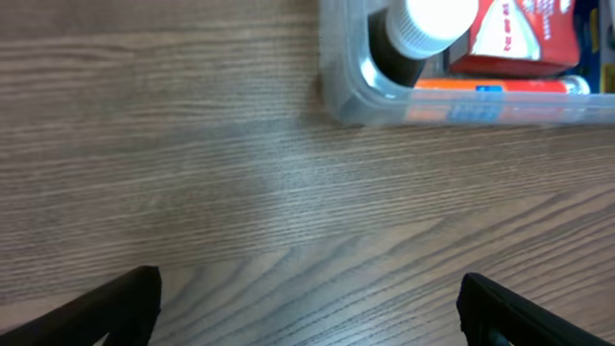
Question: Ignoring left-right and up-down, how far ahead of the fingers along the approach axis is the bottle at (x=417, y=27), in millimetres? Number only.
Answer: 59

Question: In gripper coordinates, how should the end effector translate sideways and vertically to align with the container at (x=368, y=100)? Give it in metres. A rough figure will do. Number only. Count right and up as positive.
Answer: [0.03, 0.04]

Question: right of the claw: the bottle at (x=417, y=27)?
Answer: yes

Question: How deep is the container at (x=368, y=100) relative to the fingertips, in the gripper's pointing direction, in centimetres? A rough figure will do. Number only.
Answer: 7

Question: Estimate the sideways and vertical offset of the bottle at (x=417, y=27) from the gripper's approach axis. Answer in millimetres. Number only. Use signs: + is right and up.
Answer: [42, 70]

